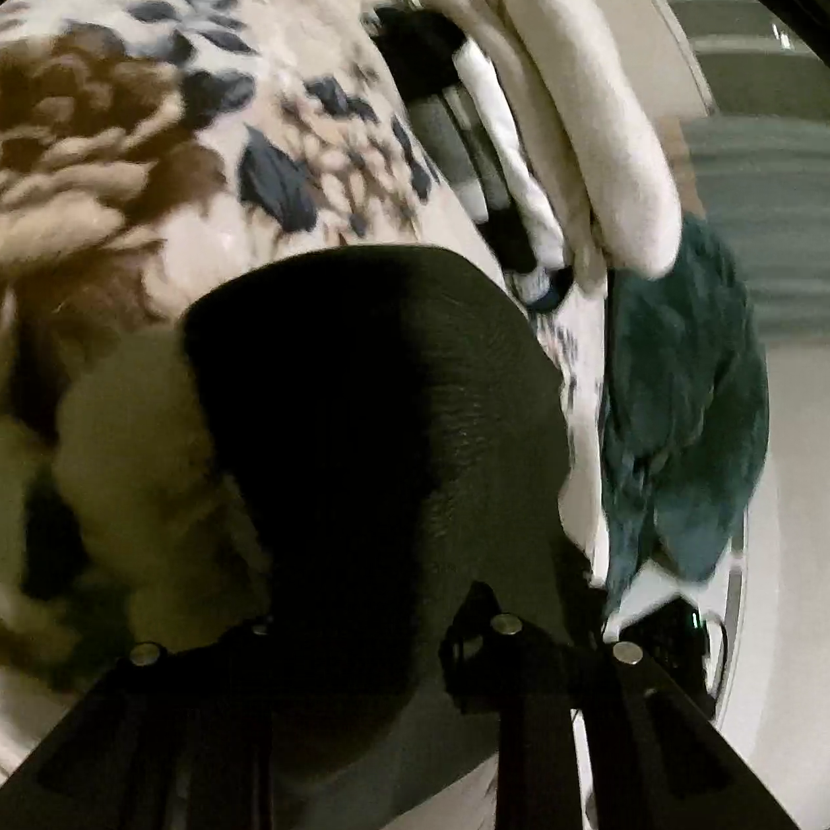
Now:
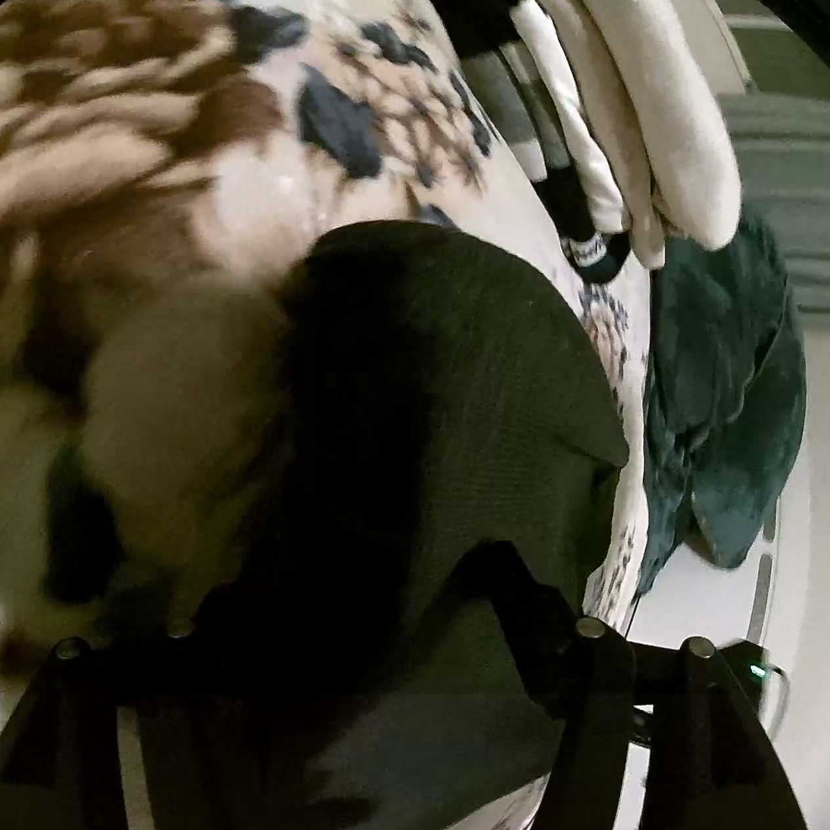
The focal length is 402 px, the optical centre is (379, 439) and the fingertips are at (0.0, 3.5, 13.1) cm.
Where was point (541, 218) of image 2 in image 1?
[482, 256]
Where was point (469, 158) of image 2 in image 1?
[405, 205]
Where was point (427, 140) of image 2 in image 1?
[362, 192]
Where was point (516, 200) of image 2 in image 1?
[454, 242]
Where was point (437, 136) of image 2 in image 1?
[373, 187]
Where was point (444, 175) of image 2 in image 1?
[378, 224]
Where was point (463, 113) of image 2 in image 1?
[403, 160]
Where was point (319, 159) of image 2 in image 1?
[257, 216]
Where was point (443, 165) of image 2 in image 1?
[377, 214]
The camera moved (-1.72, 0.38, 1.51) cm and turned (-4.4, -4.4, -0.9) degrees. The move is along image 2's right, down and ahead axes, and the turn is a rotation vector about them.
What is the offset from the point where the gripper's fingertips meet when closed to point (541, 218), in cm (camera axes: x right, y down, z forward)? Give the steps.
Match in image 1: (482, 256)
Lens distortion: too large to triangulate
Depth: about 24.4 cm
Right of the camera: about 11.8 cm
Down from the camera: about -16.2 cm
Offset = (right, down, depth) - fingertips = (11.8, -16.2, 24.4) - (0.0, 3.5, 13.1) = (11.8, -19.7, 11.3) cm
Between the fingers? no
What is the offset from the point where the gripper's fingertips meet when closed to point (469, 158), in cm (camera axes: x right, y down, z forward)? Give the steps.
Match in image 1: (405, 205)
Lens distortion: too large to triangulate
Depth: about 18.0 cm
Right of the camera: about 5.0 cm
Down from the camera: about -15.7 cm
Offset = (right, down, depth) - fingertips = (5.0, -15.7, 18.0) - (0.0, 3.5, 13.1) = (5.0, -19.2, 4.9) cm
Between the fingers? no
